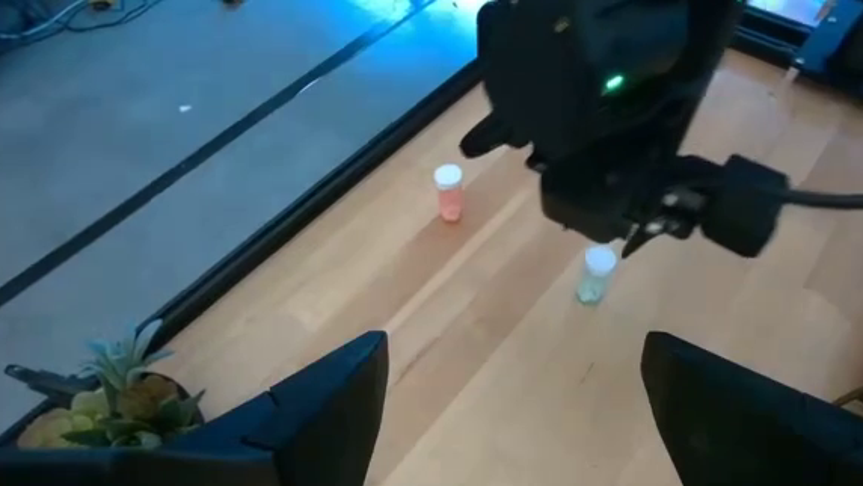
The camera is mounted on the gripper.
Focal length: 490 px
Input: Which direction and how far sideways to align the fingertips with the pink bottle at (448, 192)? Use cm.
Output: 3.1 centimetres to the left
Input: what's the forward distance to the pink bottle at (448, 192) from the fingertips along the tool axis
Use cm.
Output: 37.2 centimetres
